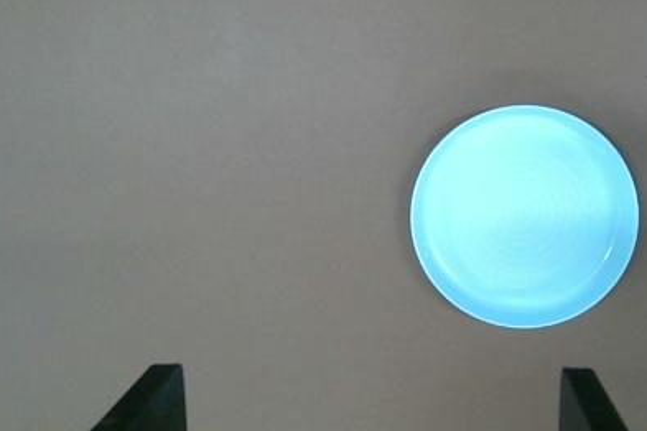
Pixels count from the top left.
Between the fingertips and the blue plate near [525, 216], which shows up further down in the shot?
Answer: the fingertips
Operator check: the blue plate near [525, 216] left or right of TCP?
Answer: right
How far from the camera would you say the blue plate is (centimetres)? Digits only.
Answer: 53.2
